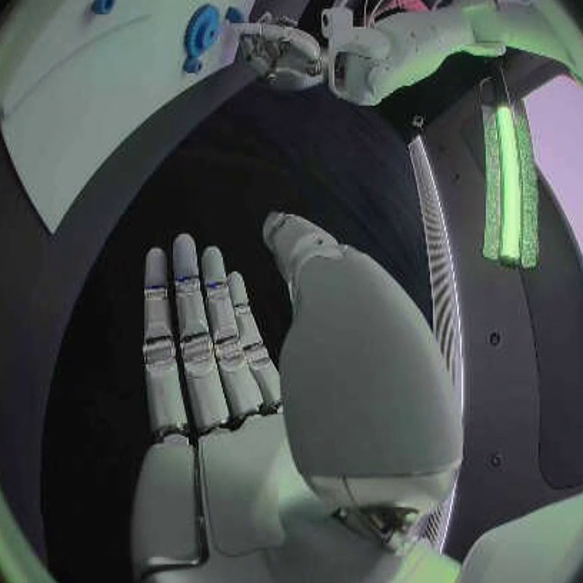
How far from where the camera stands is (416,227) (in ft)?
5.029

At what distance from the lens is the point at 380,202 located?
128.7 centimetres

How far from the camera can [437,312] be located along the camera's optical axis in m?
1.303

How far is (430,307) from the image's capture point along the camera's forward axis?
1334mm

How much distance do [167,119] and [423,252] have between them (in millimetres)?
1880

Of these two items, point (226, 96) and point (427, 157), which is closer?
point (226, 96)

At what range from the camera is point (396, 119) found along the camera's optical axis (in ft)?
7.154

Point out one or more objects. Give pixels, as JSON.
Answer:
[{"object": "board", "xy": [87, 116]}]

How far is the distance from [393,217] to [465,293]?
77.1cm

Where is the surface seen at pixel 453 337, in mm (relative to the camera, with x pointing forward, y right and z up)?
(1136, 1232, -273)

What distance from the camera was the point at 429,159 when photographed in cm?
191.7

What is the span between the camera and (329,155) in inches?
44.13

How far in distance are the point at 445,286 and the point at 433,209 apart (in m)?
0.783

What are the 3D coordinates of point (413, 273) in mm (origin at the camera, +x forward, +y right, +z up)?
(1291, 928, 116)

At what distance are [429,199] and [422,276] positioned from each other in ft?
3.146

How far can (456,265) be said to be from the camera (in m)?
1.292

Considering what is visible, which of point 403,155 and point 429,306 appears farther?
point 403,155

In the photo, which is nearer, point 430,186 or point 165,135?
point 165,135
